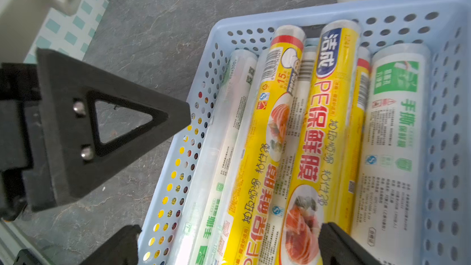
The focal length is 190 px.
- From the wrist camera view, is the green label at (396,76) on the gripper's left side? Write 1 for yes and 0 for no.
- 0
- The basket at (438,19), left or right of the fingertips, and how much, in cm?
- About 19 centimeters to the right, I think.
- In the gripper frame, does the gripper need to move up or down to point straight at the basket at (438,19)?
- The gripper should go up.
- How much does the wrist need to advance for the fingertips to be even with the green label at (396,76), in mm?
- About 128 millimeters, forward only.
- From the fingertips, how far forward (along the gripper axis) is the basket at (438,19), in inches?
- Something like 5 inches.
